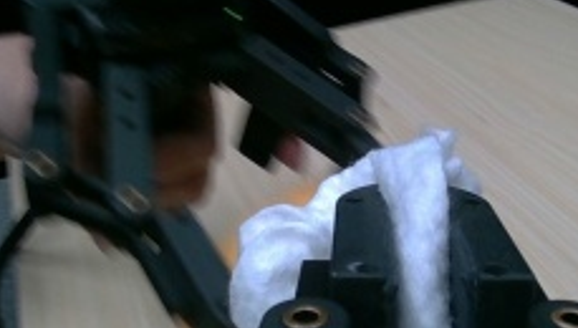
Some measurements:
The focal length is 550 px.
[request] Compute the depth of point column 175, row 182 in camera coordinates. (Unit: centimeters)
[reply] About 21.3 centimeters
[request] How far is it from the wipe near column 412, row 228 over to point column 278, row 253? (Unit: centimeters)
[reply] About 2.2 centimeters
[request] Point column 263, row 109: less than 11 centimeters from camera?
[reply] No
